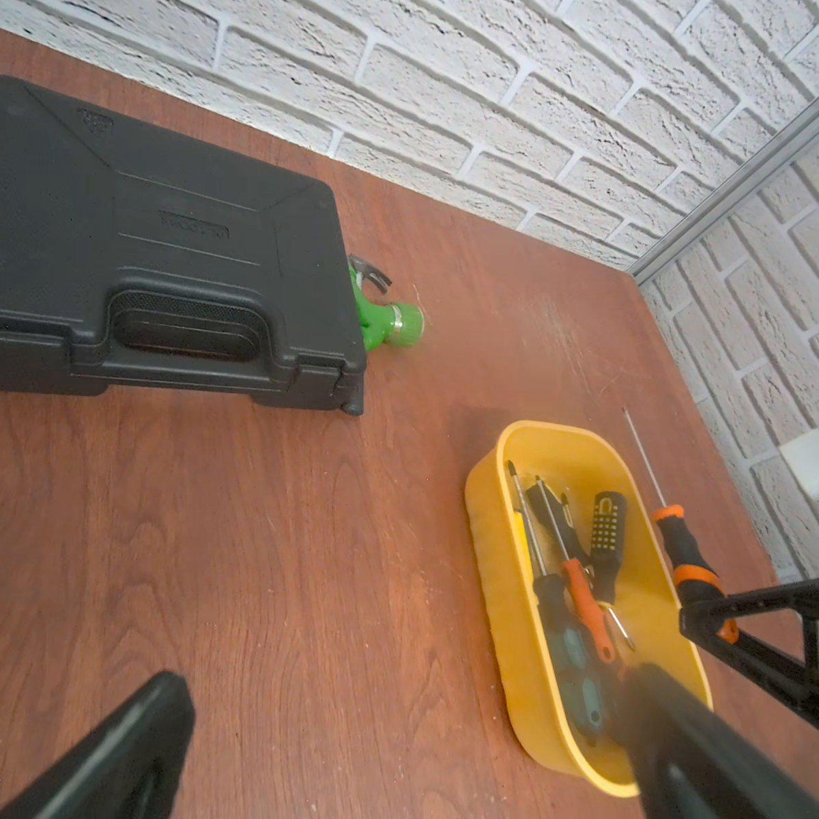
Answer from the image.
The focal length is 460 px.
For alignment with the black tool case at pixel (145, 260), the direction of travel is left.
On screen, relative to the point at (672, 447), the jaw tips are lower.
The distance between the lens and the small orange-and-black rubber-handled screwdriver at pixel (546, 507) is 418 mm.
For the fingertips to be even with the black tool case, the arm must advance 227 mm.
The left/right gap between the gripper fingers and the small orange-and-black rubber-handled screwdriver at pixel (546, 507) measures 123 mm to the right.
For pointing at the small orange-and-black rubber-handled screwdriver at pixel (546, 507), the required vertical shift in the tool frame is down.
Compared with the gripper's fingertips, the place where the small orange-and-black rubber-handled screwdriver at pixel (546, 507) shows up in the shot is higher.
